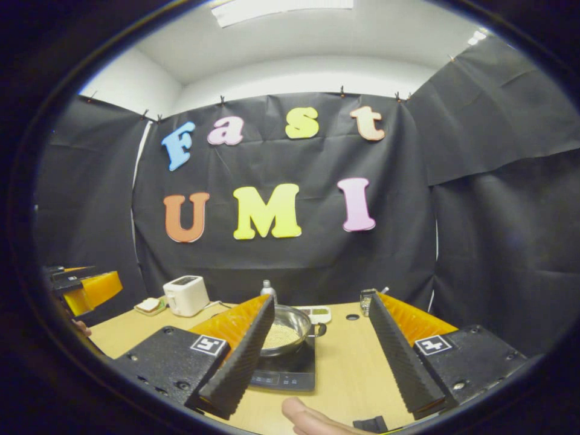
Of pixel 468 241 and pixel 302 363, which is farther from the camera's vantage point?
pixel 468 241

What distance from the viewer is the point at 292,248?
0.977m

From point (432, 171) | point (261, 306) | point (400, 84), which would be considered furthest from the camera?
point (400, 84)

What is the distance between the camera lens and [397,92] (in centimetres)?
97.2

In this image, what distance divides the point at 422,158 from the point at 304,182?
69.8cm

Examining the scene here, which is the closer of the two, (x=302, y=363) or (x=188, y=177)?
(x=302, y=363)

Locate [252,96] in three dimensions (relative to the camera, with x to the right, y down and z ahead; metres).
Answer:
(-0.332, -1.039, 1.183)

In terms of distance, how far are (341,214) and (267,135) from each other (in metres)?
0.687

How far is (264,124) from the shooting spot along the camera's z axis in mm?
1081

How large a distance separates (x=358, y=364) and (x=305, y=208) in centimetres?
82.4

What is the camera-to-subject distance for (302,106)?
106.8 cm

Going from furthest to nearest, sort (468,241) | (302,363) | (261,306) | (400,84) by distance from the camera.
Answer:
1. (400,84)
2. (468,241)
3. (302,363)
4. (261,306)

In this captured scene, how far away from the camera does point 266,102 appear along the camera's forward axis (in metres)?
1.101

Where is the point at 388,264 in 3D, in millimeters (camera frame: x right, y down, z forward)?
(499, 278, 873)

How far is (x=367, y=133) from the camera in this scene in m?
0.985

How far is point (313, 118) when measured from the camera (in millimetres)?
1048

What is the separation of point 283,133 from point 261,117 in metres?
0.221

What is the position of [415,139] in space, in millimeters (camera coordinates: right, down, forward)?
(721, -539, 886)

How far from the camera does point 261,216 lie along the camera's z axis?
3.338ft

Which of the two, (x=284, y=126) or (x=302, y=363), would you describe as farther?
(x=284, y=126)

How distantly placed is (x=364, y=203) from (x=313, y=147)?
17.89 inches

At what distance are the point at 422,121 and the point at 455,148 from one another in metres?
0.368

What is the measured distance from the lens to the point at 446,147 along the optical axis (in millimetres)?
655
